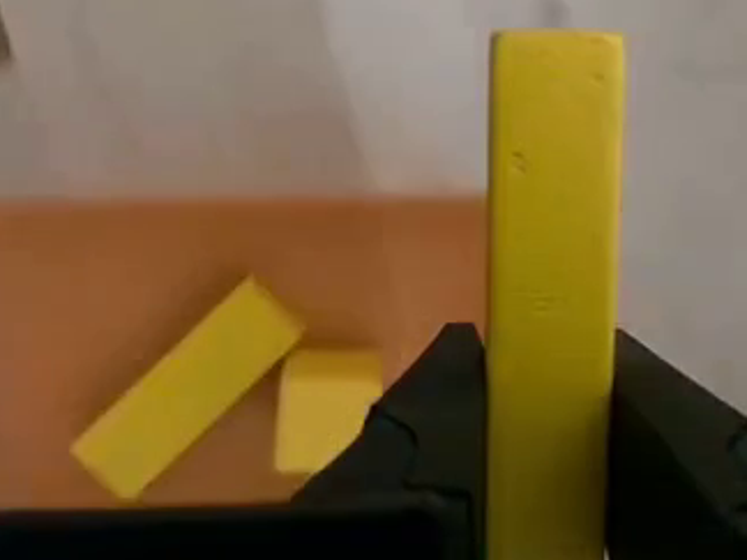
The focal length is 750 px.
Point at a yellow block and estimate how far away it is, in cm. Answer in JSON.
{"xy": [554, 245], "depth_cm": 7.8}
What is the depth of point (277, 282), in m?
0.25
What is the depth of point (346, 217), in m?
0.25
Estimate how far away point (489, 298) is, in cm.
7.9
